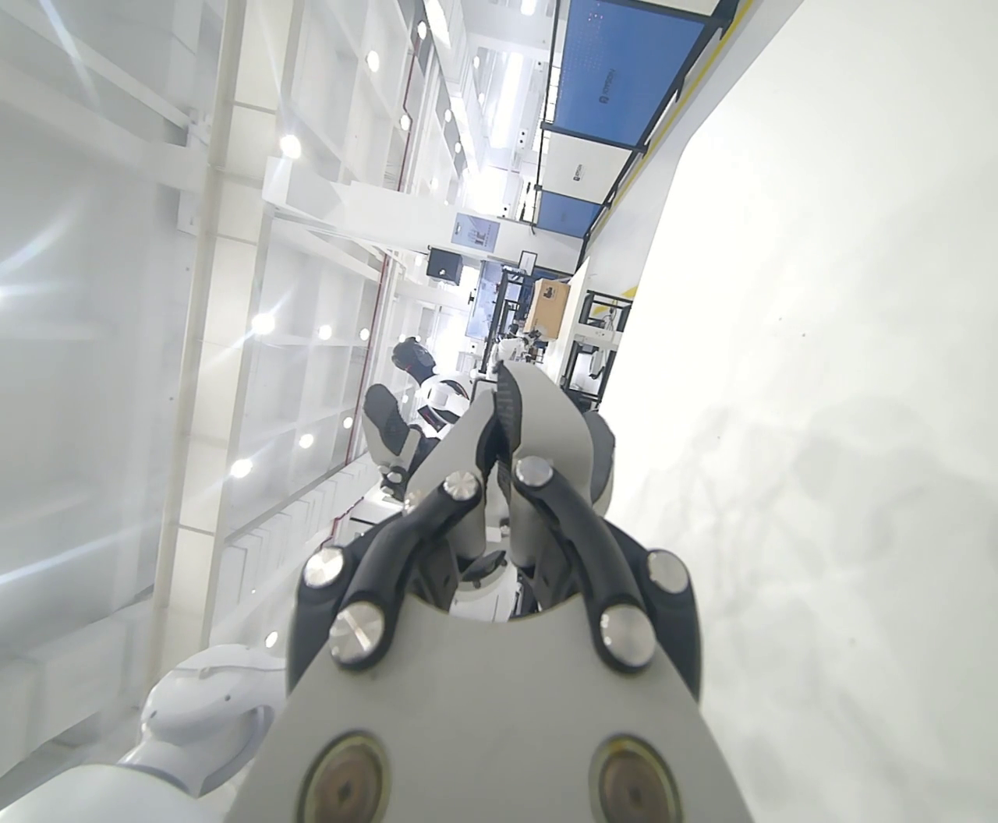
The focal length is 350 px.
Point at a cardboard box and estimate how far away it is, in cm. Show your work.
Pixel: (546, 312)
Edges: (541, 334), (554, 280)
Size in pixels = √((554 - 541)² + (334 - 280)²) = 56 px
Physical size ≈ 28.3 cm
Depth = focal length × physical size / size in pixels = 350 × 28.3 / 56 = 176.9 cm
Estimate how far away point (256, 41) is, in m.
2.503
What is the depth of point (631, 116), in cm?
298.1
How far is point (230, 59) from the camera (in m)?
2.443
